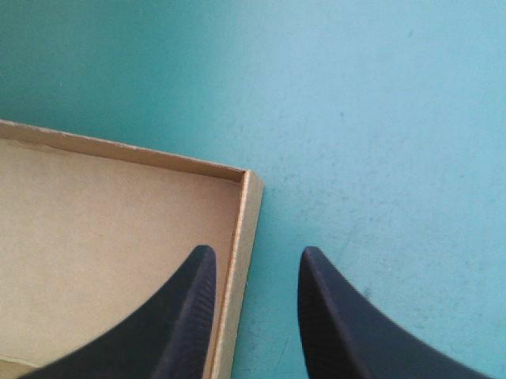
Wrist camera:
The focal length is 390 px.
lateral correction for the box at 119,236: Left.
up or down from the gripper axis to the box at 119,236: Down.
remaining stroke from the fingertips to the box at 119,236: 19 cm.
